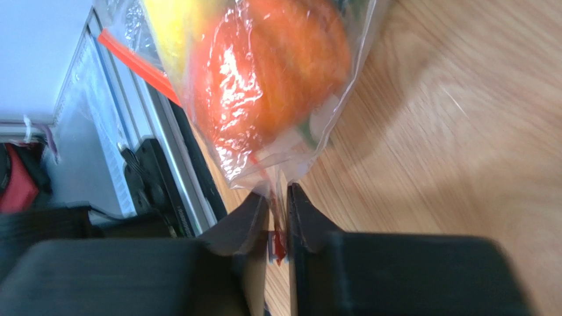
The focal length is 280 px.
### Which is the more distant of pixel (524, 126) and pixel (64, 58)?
Pixel (64, 58)

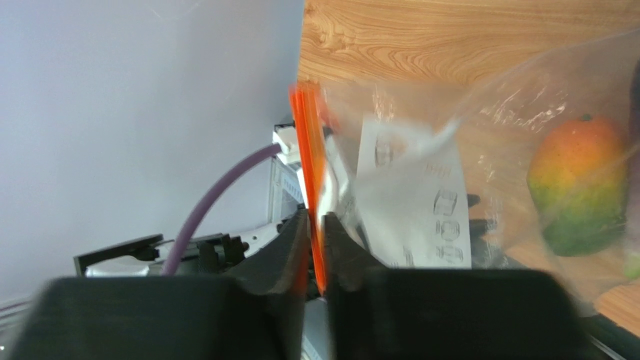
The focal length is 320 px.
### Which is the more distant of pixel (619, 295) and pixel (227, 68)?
Pixel (227, 68)

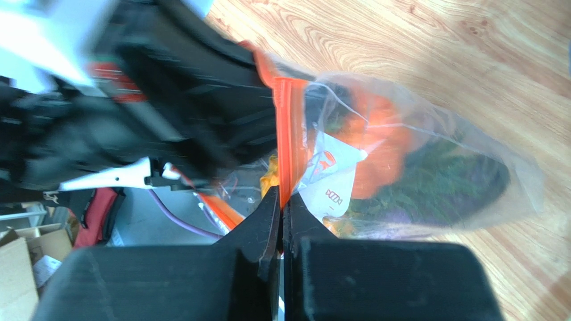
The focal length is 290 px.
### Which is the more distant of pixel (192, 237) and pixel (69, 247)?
Pixel (69, 247)

